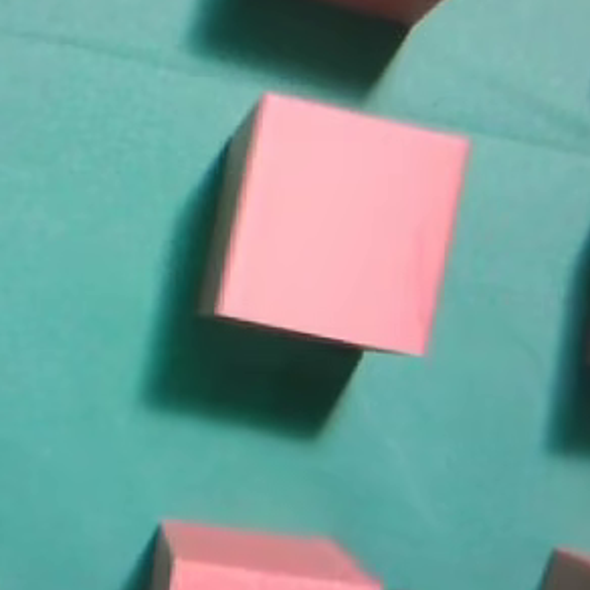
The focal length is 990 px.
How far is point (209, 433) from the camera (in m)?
0.163
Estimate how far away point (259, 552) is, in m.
0.149
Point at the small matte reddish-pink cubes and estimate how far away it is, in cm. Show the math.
Location: (338, 223)
Opposite edges: (309, 336), (358, 113)
Apparent size = √((358 − 309)² + (336 − 113)²) = 228 px
Actual size ≈ 3.1 cm
Distance = focal length × actual size ÷ apparent size = 990 × 3.1 ÷ 228 = 13.5 cm
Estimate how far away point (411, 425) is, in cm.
16.6
